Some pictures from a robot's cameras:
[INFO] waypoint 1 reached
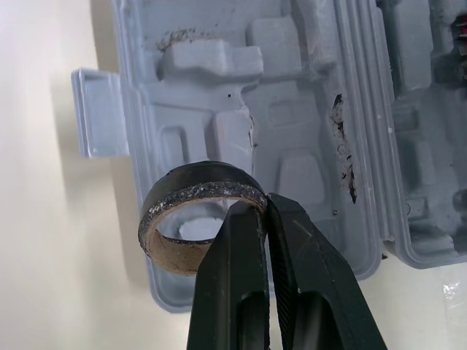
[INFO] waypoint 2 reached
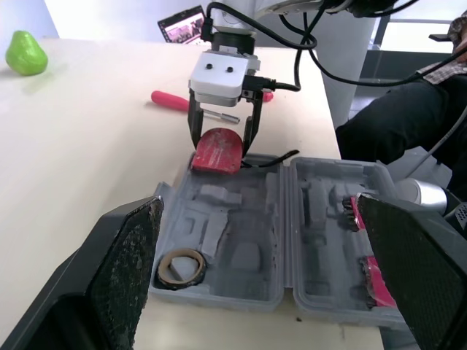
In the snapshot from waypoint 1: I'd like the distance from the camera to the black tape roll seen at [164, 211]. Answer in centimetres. 7.9 centimeters
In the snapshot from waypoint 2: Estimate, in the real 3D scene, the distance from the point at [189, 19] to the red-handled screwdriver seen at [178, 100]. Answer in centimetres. 68.9 centimeters
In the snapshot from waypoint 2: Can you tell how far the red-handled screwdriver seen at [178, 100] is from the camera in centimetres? 49.5 centimeters
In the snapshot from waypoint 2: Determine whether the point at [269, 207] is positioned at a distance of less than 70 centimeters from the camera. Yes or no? yes
